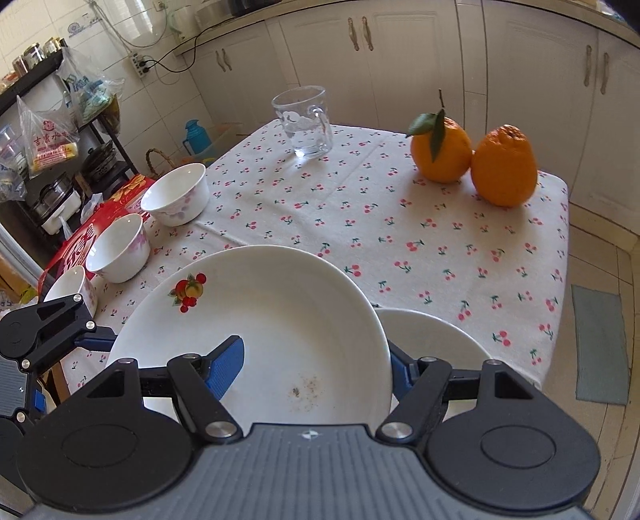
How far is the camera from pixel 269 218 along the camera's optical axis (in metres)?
0.364

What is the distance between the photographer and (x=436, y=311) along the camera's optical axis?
0.234m

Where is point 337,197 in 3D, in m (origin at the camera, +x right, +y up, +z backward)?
(0.033, 0.094, -0.355)

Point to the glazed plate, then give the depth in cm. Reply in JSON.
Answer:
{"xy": [280, 312], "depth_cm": 16.3}

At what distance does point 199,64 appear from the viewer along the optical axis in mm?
1363

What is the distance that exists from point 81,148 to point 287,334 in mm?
1751

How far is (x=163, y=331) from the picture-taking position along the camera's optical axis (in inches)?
6.66

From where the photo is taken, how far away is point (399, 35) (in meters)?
0.743

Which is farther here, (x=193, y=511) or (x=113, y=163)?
(x=113, y=163)

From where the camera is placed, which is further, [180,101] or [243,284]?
[180,101]

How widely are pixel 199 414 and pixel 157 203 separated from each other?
0.429 meters

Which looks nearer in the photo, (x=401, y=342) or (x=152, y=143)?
(x=401, y=342)

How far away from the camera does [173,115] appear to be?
153.4 centimetres

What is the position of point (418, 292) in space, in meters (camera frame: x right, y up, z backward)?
(0.095, -0.015, -0.250)

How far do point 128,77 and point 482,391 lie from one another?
1.941 meters

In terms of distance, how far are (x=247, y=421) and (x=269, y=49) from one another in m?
1.470

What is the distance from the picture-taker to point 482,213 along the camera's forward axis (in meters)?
0.286

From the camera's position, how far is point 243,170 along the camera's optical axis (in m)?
0.460
